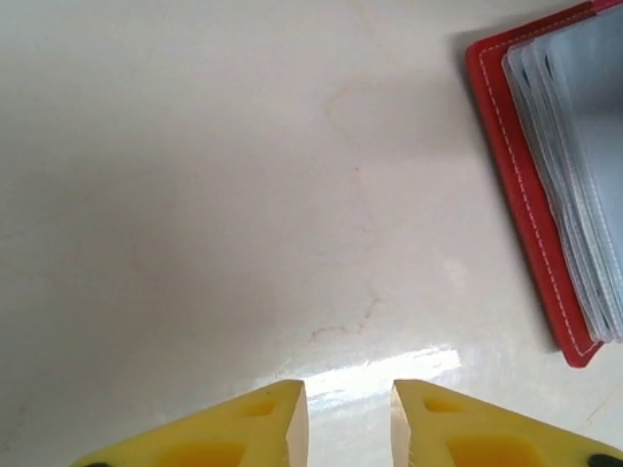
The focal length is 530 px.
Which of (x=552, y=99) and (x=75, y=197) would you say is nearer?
(x=75, y=197)

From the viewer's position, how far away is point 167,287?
0.124 metres

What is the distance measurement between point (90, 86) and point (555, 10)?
13.8cm

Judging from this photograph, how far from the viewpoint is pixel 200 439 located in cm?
7.2

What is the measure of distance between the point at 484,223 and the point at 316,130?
59 millimetres

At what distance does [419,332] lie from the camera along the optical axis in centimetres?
14.8

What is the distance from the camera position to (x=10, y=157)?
0.366ft

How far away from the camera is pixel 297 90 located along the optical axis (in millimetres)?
132

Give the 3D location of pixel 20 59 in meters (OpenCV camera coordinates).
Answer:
(-0.060, -0.036, 0.111)

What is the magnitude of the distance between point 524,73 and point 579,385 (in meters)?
0.104

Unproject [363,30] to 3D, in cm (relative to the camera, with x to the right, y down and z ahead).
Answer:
(1.4, -5.4, 13.7)

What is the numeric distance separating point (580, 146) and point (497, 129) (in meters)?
0.023

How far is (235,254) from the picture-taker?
12.9cm

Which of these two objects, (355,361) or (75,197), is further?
(355,361)

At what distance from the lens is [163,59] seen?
120mm

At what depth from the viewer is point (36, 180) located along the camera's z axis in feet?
0.372

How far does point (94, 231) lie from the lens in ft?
0.387

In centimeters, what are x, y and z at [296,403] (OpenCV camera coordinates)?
(-0.2, 2.6, 8.2)

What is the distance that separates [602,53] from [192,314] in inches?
4.91

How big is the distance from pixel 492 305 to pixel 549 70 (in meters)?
0.069

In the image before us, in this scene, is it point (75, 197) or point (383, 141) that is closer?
point (75, 197)
